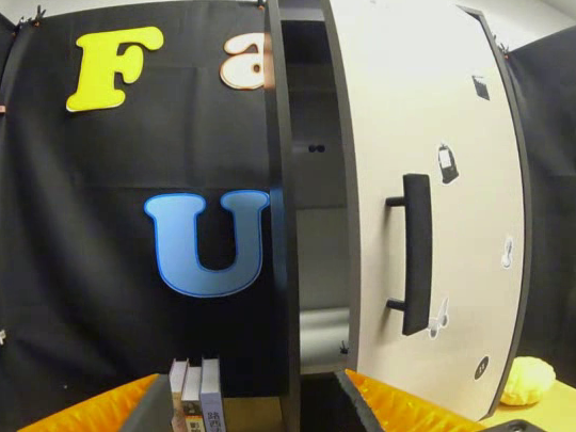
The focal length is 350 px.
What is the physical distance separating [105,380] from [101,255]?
1.368ft

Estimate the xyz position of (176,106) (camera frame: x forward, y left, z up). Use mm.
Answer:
(836, 293, 337)

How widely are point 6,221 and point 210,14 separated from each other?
3.036ft

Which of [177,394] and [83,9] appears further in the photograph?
[83,9]

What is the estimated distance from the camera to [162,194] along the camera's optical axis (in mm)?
816

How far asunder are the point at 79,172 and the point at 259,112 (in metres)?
0.519

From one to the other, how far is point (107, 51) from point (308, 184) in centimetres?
74.1

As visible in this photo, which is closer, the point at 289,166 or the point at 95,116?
the point at 289,166

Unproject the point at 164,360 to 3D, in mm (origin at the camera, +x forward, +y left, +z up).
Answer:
(794, 319, -441)

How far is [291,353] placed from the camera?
0.413 metres

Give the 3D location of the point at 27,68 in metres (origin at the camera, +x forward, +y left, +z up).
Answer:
(0.727, 0.786, 0.526)

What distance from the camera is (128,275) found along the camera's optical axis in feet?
2.579

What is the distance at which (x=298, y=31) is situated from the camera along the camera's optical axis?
0.500m

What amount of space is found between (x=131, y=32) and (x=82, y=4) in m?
0.280

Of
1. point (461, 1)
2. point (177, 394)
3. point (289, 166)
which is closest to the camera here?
point (289, 166)

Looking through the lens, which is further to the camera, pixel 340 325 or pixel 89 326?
pixel 89 326

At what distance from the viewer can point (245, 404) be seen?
77.1cm

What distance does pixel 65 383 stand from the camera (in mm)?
722

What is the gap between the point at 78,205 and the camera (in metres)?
0.766

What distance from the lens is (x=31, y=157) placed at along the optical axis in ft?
2.365

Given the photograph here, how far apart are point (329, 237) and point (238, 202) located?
0.264 meters

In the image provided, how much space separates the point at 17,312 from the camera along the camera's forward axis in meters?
0.684

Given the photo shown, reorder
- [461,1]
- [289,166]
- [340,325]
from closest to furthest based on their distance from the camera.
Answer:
1. [289,166]
2. [340,325]
3. [461,1]
